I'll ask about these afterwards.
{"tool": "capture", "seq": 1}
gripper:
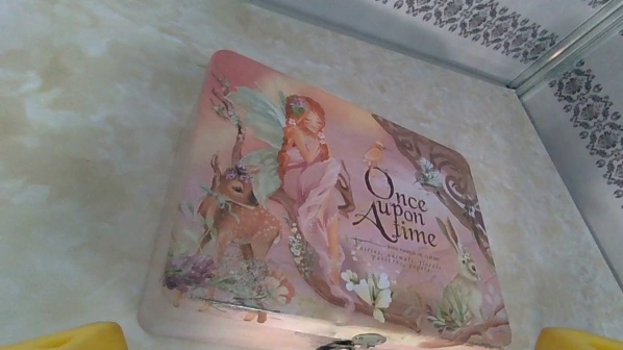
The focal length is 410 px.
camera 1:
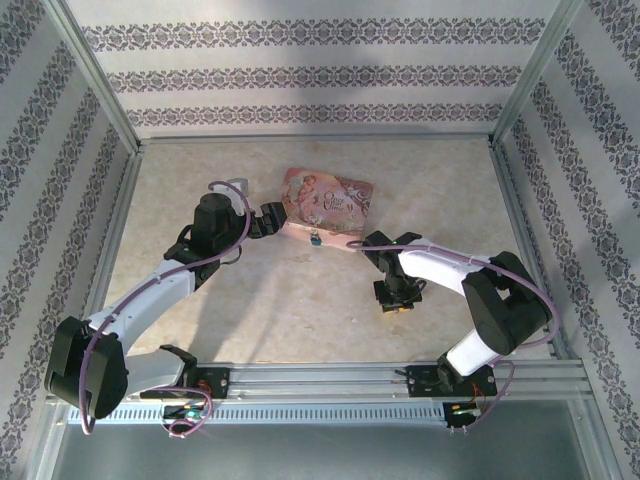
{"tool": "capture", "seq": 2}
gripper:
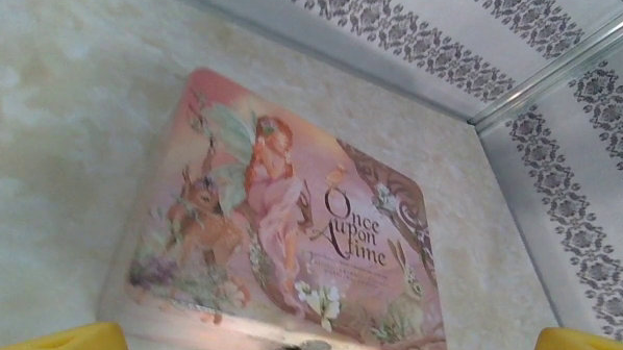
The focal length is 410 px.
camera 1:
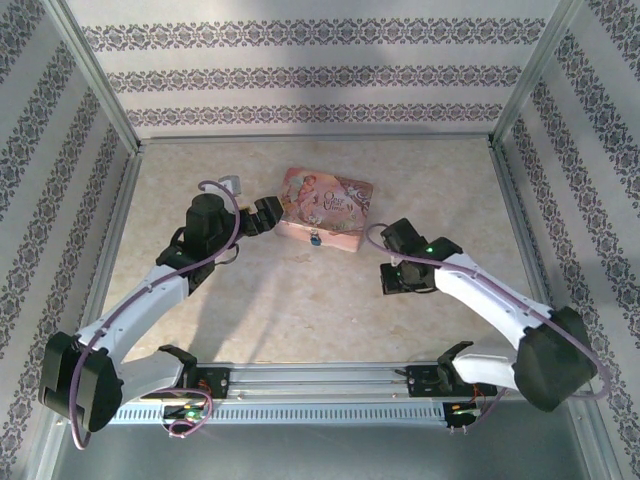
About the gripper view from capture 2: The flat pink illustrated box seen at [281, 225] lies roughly 19 centimetres from the fingertips.
